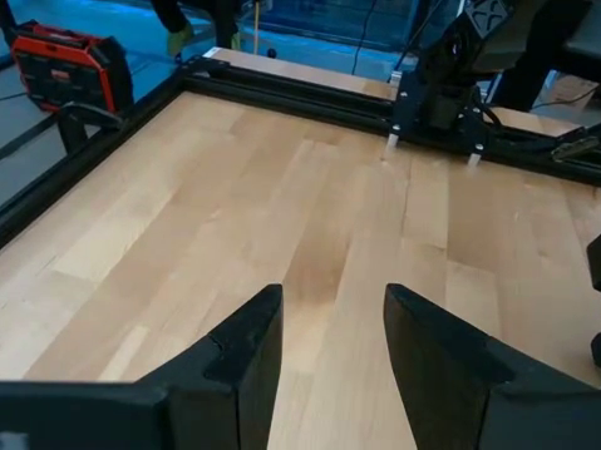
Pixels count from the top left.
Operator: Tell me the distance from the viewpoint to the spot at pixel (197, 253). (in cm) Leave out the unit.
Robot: 36.6
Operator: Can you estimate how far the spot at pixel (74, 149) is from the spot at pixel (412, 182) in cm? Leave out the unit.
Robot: 37.9
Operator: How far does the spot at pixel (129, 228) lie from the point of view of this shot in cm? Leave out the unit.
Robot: 37.9
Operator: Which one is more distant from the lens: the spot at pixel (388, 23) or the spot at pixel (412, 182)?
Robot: spot at pixel (388, 23)
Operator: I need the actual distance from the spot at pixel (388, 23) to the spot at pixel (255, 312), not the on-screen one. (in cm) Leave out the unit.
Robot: 366.7
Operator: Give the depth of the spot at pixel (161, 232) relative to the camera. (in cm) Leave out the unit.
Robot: 38.1
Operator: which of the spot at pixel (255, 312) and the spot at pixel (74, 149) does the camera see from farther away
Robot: spot at pixel (74, 149)
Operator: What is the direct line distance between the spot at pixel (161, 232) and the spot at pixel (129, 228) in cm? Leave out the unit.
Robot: 3.0
